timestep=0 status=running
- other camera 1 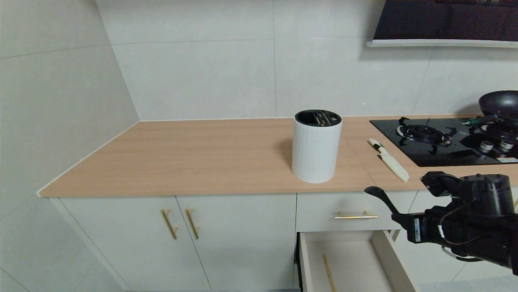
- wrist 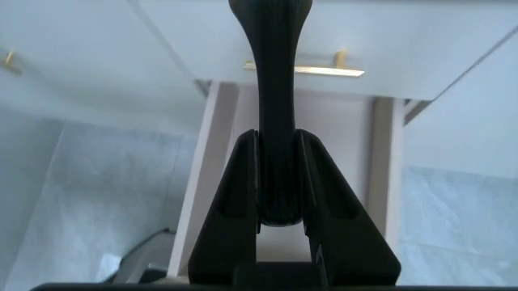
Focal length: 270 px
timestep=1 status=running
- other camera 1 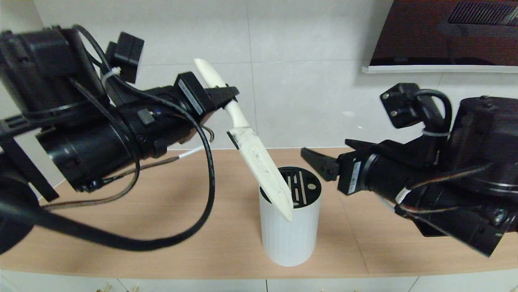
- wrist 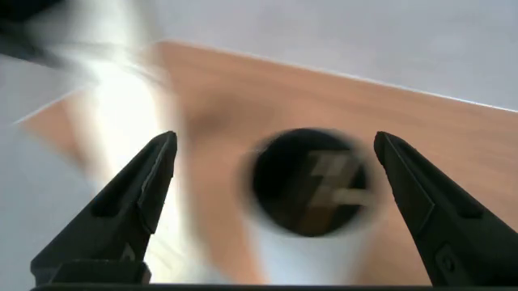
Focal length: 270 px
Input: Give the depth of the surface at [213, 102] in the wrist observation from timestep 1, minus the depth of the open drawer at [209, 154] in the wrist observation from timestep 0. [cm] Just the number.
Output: 25.3
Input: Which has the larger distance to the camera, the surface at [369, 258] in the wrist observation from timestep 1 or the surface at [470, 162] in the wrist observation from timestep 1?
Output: surface at [470, 162] in the wrist observation from timestep 1
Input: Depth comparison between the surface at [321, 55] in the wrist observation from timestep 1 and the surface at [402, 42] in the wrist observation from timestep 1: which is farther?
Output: surface at [321, 55] in the wrist observation from timestep 1
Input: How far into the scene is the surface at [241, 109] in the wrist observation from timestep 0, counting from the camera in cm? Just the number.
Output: 63.1
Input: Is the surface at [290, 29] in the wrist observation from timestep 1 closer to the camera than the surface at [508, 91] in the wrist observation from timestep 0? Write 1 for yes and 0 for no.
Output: 0
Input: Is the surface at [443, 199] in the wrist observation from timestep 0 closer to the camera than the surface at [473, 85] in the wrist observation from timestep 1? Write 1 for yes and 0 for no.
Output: 0
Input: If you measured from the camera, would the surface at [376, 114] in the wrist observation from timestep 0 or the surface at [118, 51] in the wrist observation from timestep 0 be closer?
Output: surface at [118, 51] in the wrist observation from timestep 0
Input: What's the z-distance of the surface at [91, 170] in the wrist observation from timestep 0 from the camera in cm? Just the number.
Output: 113.4
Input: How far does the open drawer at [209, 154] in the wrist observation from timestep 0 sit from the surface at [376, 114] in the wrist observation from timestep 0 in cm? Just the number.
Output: 35.7
